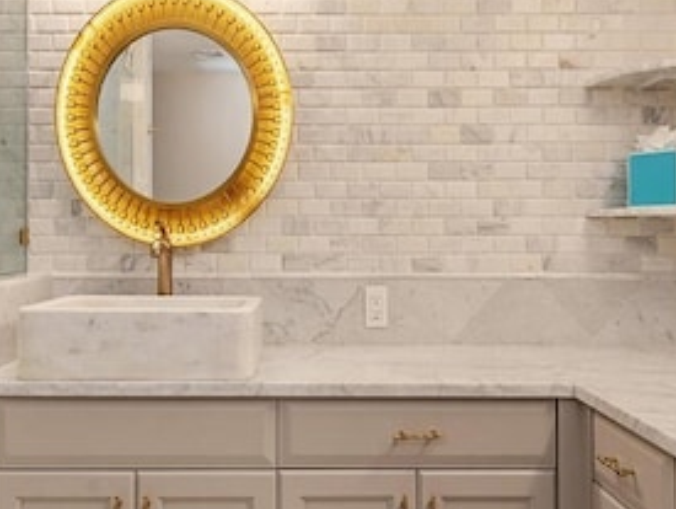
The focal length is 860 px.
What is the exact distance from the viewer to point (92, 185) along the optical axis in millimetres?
2639

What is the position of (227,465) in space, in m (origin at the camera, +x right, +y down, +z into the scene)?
(-0.26, 0.50, 2.02)

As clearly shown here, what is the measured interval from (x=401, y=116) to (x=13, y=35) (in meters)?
1.21

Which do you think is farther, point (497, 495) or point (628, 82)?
point (628, 82)

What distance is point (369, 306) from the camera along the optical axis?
106 inches

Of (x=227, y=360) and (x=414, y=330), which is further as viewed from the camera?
(x=414, y=330)

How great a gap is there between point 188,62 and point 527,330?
1343 mm

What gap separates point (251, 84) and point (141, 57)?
358 mm

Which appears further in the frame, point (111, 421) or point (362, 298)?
point (362, 298)

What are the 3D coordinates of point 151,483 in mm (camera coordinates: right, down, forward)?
(-440, 534, 2013)

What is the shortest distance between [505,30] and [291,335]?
1165mm

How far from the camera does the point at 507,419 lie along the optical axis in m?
2.04

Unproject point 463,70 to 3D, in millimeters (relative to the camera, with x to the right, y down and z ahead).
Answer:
(390, -579, 2714)

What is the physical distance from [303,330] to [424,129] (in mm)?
733

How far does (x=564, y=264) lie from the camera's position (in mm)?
2724

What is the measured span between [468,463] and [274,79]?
129 cm

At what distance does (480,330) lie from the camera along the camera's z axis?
2697 millimetres

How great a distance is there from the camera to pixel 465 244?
2713mm

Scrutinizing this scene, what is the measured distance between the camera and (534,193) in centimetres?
272

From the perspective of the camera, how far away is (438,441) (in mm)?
2038

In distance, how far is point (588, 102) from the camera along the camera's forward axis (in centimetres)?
273
